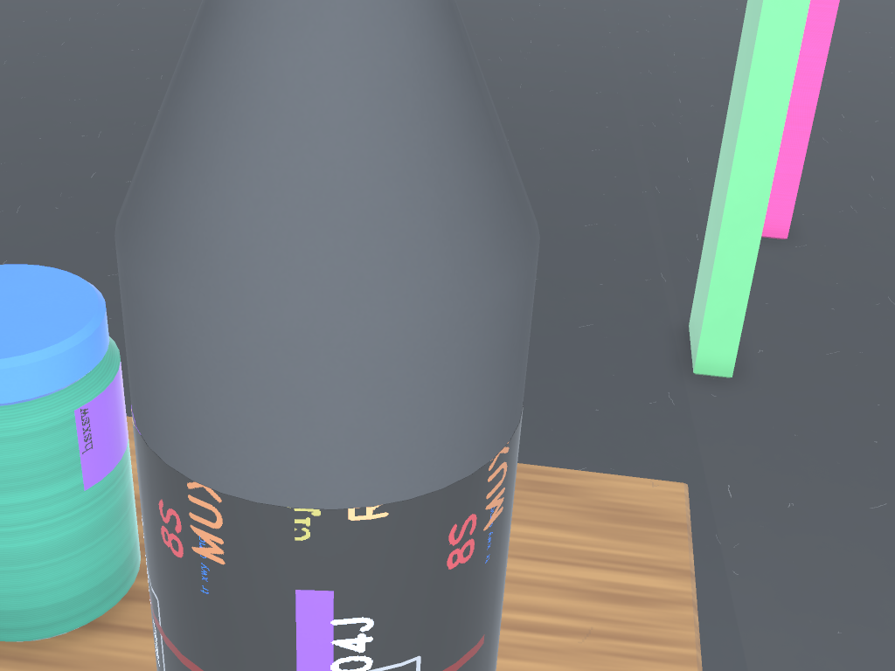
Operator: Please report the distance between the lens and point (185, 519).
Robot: 0.21 metres
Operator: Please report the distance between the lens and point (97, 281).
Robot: 1.84 metres
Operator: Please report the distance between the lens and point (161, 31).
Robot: 2.99 metres
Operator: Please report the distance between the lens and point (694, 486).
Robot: 1.47 metres
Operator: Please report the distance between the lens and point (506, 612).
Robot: 0.39 metres
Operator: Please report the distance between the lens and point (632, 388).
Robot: 1.66 metres
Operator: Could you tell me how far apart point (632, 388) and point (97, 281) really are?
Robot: 0.84 metres
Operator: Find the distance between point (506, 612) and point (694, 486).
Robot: 1.12 metres
